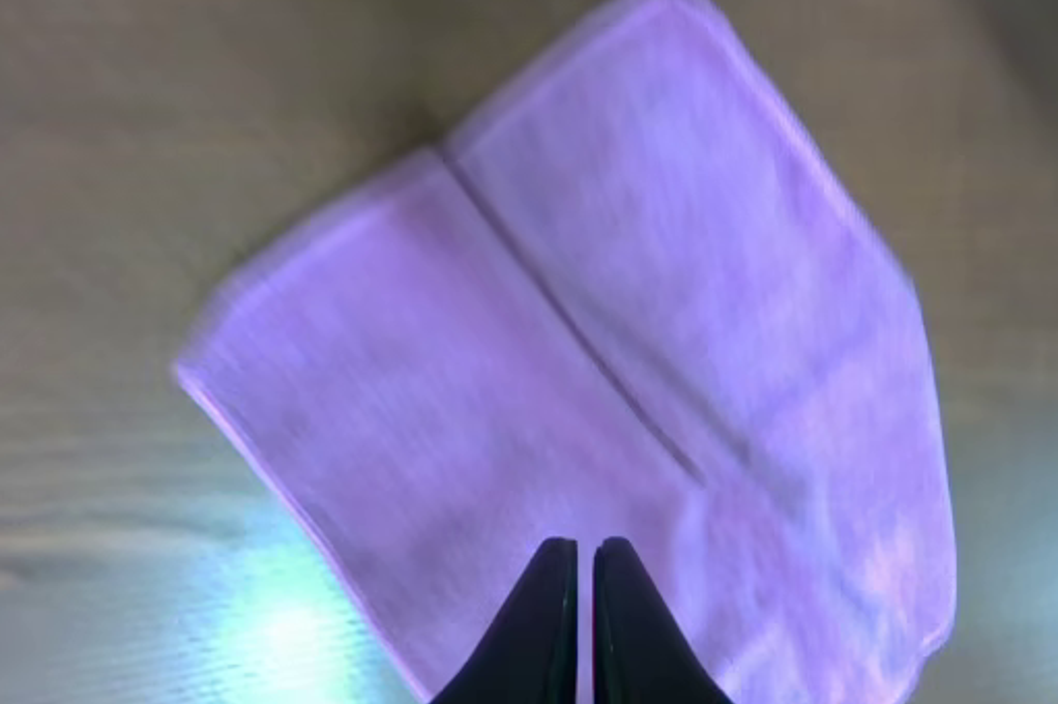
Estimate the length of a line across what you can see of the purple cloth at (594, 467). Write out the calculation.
Physical size ≈ 26.0 cm
Edge pixels: (377, 626), (889, 253)
Size in the image = √((889 − 377)² + (626 − 253)²) = 633 px
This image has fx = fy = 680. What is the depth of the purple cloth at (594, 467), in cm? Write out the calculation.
Depth = focal length × physical size ÷ size in the image = 680 × 26.0 ÷ 633 = 27.9 cm
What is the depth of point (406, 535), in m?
0.251
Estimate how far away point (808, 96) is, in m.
0.282
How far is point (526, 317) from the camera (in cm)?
25.7
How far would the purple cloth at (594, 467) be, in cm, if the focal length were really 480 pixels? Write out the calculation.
Depth = focal length × physical size ÷ size in the image = 480 × 26.0 ÷ 633 = 19.7 cm
